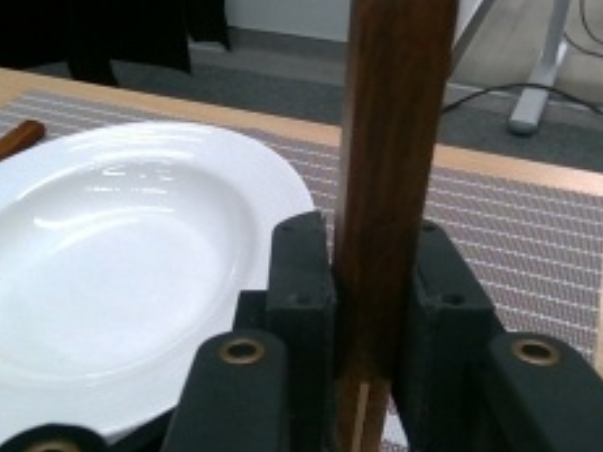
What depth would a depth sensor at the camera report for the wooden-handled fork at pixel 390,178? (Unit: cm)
about 7.3 cm
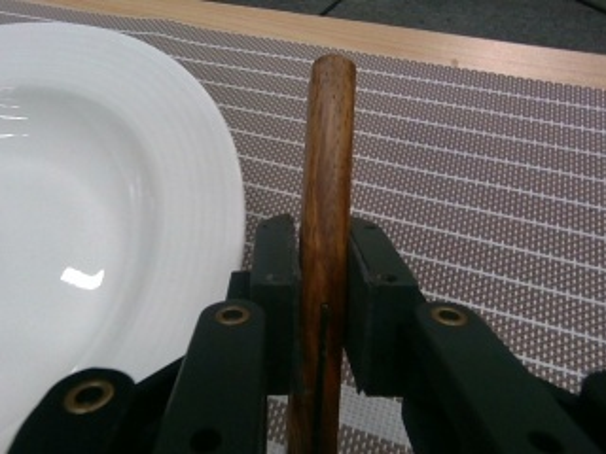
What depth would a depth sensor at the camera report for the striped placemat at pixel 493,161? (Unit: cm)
about 16.9 cm
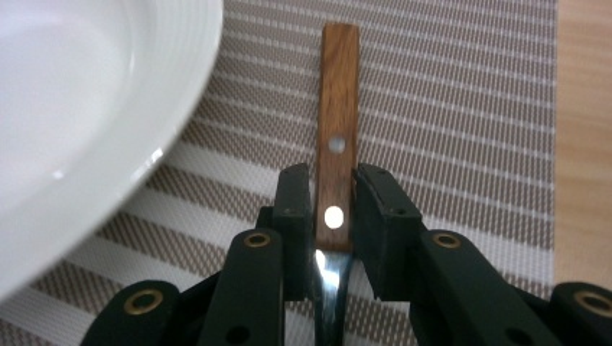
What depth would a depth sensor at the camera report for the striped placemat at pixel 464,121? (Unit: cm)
about 12.8 cm
